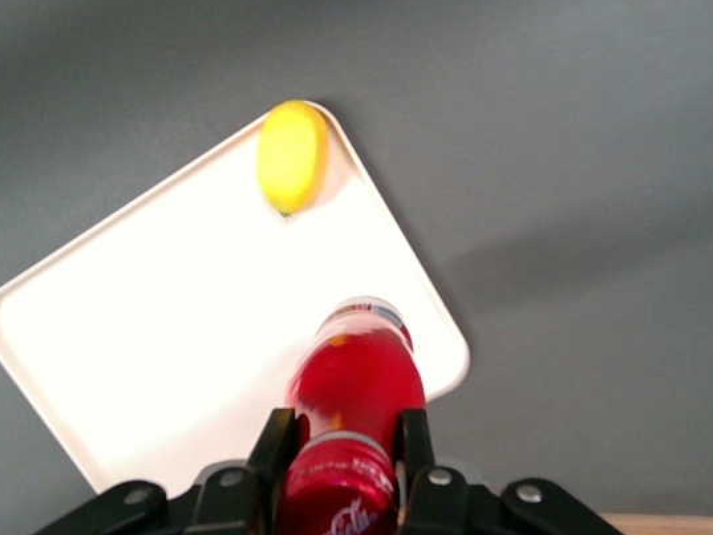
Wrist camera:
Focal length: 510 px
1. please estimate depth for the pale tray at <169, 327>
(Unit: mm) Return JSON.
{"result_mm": 434}
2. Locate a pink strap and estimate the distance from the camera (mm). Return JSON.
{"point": null, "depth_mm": null}
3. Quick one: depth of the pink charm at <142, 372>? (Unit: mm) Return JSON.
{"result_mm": null}
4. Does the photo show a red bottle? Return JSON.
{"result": true}
